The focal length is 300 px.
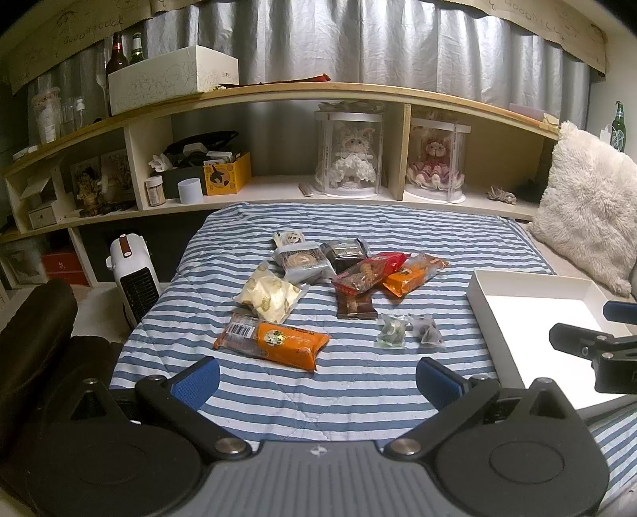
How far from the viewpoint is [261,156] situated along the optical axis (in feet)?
2.965

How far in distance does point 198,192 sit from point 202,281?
1.338ft

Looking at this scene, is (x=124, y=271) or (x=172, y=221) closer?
(x=124, y=271)

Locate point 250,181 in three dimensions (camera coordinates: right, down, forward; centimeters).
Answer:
(-20.5, -33.1, 85.2)

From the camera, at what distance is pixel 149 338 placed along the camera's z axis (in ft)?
1.130

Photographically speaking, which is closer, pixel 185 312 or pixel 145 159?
pixel 185 312

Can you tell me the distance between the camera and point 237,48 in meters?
0.700

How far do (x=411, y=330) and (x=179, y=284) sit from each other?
0.358 m

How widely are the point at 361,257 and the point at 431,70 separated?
0.779m

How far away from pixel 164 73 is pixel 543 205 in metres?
1.003

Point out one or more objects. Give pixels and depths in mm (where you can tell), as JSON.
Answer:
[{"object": "blue-striped bedspread", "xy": [358, 222], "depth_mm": 614}, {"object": "small white heater", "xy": [133, 274], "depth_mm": 552}, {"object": "fluffy white pillow", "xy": [585, 207]}, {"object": "dark rolled cushion", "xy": [36, 313]}, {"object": "brown bar", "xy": [354, 306], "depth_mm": 409}, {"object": "pale yellow bag", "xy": [270, 296], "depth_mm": 394}]

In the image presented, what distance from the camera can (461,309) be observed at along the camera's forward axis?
1.425ft

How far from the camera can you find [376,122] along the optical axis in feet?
2.032

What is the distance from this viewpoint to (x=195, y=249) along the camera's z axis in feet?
1.727

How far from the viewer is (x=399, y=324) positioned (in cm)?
37.8

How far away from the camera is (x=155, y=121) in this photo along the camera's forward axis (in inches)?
26.51

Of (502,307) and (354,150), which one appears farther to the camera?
(354,150)

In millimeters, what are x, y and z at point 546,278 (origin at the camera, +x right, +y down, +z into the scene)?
(424, -22, 431)
